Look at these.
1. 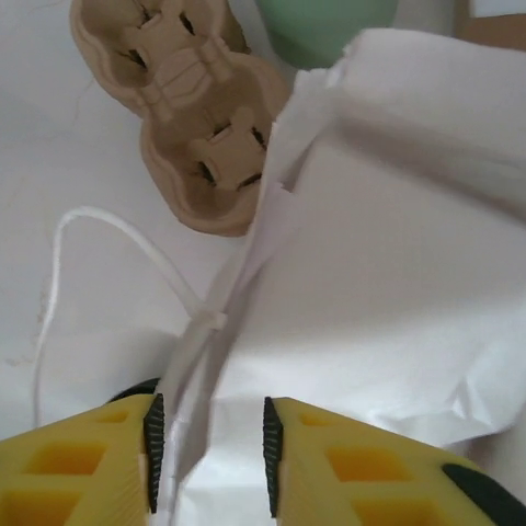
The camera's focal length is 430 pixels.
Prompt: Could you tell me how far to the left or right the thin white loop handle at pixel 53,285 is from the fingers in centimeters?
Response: 16.0 centimeters left, more or less.

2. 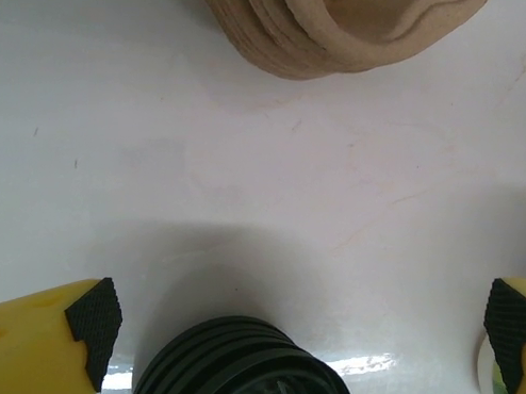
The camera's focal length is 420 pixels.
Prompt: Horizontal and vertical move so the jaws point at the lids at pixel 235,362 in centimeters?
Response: 2.5 centimeters left and 7.9 centimeters down in the gripper's own frame.

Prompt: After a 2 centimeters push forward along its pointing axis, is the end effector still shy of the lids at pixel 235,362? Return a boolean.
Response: true

